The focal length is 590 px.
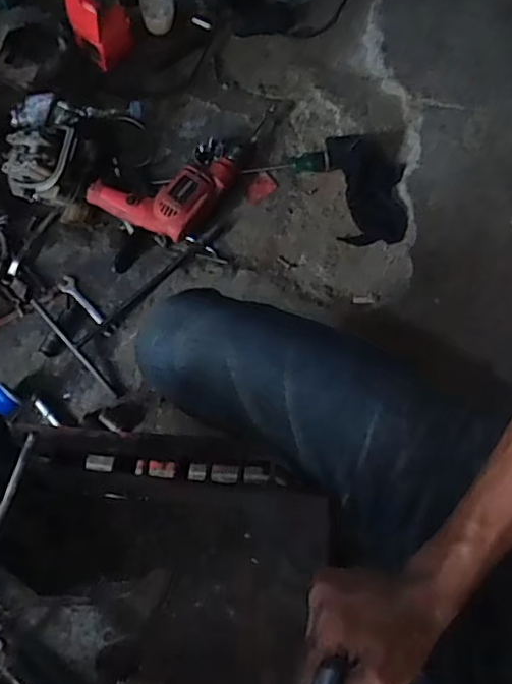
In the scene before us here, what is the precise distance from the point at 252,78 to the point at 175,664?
0.903m

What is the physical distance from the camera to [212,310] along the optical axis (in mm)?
605

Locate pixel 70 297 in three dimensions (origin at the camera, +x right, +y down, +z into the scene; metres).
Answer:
(-0.295, -0.072, 0.927)

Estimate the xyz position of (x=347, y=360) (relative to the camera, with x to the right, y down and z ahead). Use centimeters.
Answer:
(9.2, 1.7, 60.6)

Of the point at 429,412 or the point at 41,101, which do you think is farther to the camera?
the point at 41,101

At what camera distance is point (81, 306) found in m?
0.921

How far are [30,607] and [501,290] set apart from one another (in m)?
0.742

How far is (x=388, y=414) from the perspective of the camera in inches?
22.61

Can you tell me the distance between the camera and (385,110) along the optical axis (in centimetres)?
99.4

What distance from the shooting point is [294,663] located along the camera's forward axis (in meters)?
0.536

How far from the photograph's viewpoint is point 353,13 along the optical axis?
3.502 ft

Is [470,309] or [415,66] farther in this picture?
[415,66]

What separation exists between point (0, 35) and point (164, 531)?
2.919ft

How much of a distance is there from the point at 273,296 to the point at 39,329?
37.0 centimetres

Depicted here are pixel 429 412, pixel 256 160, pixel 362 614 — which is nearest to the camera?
pixel 362 614

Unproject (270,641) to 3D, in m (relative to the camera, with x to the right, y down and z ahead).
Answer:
(0.011, 0.254, 0.541)

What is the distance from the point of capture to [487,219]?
93.3cm

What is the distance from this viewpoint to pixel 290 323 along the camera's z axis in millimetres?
623

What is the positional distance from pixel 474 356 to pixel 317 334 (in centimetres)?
34.9

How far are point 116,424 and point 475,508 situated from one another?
541 millimetres

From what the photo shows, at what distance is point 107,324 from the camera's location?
0.915 m

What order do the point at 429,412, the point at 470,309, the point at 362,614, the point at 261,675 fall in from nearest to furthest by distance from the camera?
the point at 362,614, the point at 261,675, the point at 429,412, the point at 470,309

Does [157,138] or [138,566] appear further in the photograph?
[157,138]
